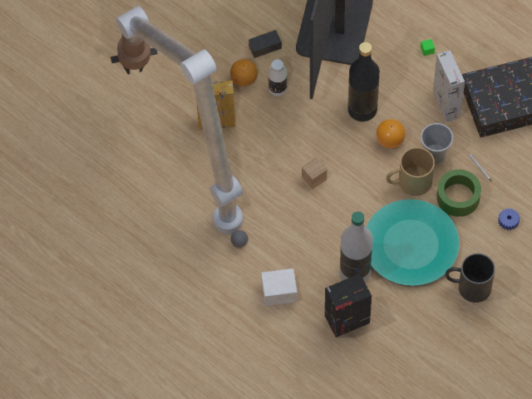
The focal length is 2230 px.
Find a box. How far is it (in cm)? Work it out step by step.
Location: (279, 287)
Opposite edges: (277, 270), (281, 303)
Size in the image = sqrt((281 - 277)**2 + (303 - 270)**2) = 33 px
Physical size ~ 8.1 cm
Depth = focal length * physical size / size in the image = 2230 * 8.1 / 33 = 547.4 cm
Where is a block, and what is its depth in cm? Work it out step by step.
Location: (314, 173)
Opposite edges: (304, 179), (324, 166)
Size in the image = sqrt((324 - 304)**2 + (179 - 166)**2) = 24 px
Physical size ~ 6.0 cm
Depth = focal length * physical size / size in the image = 2230 * 6.0 / 24 = 557.5 cm
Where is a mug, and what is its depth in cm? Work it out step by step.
Location: (475, 277)
Opposite edges: (459, 291), (492, 261)
Size in the image = sqrt((492 - 459)**2 + (291 - 261)**2) = 45 px
Physical size ~ 11.1 cm
Depth = focal length * physical size / size in the image = 2230 * 11.1 / 45 = 550.1 cm
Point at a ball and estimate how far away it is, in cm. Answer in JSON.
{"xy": [238, 238], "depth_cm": 548.3}
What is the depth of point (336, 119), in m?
5.681
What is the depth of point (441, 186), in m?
5.533
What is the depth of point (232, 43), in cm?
578.8
